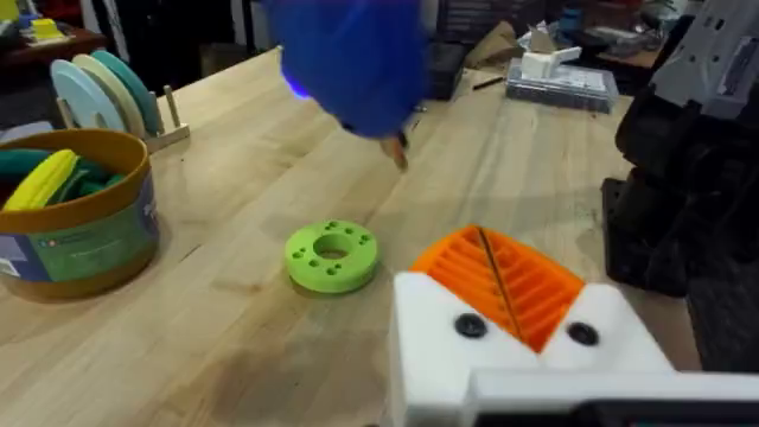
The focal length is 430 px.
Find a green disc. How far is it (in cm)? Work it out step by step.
Pixel: (330, 248)
Endpoints: (286, 256), (377, 256)
Span in pixels = 377 - 286 = 91 px
Real span ≈ 8.3 cm
Depth = focal length × real span / span in pixels = 430 × 8.3 / 91 = 39.2 cm
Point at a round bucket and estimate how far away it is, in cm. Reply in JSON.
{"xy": [77, 243], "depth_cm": 32.8}
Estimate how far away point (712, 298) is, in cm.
145.8
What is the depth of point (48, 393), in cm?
29.6
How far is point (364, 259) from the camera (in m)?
0.40
